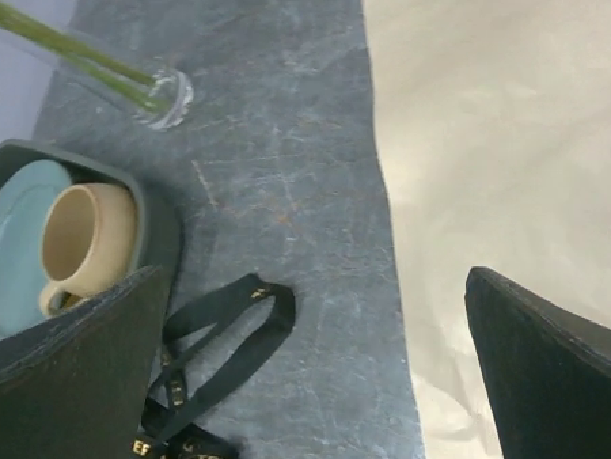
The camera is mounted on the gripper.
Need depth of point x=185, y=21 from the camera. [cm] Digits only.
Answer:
58.1
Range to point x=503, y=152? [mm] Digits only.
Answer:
338
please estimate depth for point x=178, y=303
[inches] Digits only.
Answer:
19.2
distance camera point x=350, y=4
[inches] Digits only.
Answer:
17.5
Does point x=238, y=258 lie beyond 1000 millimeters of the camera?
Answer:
no
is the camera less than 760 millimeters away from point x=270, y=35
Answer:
yes
